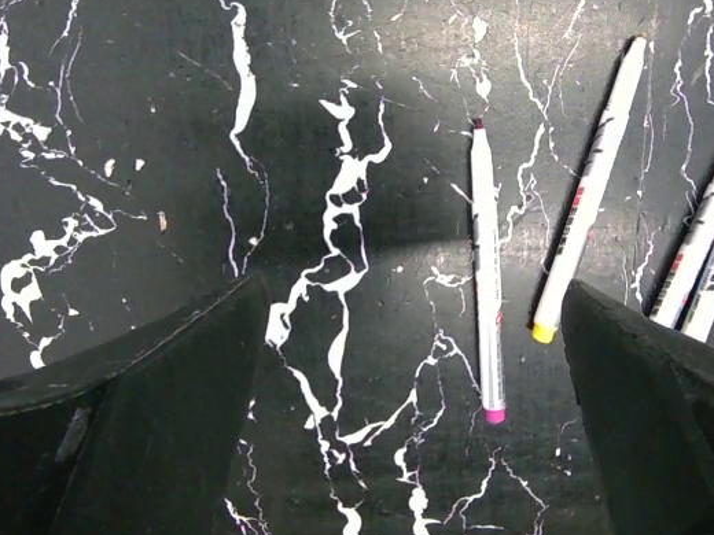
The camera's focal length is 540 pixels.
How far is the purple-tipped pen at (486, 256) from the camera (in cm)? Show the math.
True span ≈ 13.1 cm
Endpoints: (480, 118), (494, 422)
Apparent span = √((494 - 480)² + (422 - 118)²) = 304 px
Distance = focal length × true span / apparent span = 540 × 13.1 / 304 = 23.3 cm
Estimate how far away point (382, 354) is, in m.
0.236
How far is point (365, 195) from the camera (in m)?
0.219
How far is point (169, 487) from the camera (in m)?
0.092
